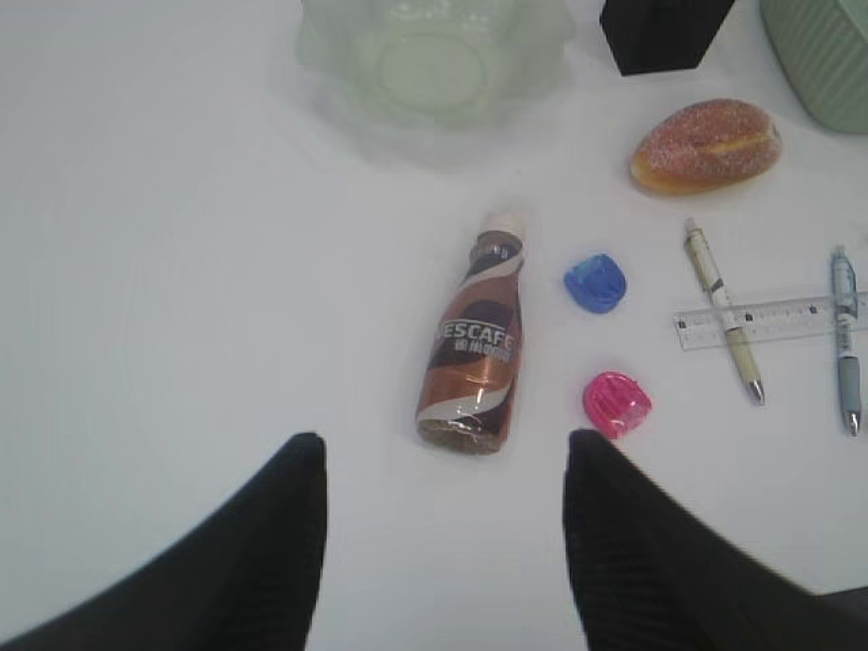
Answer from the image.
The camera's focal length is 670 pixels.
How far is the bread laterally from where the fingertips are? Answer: The side-to-side move that centers the gripper on the bread is 20.0 cm right.
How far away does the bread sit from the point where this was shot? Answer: Looking through the camera, the bread is about 48.4 cm away.
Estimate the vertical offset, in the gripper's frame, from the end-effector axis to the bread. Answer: In end-effector coordinates, the vertical delta from the gripper's pointing axis to the bread is 0.6 cm up.
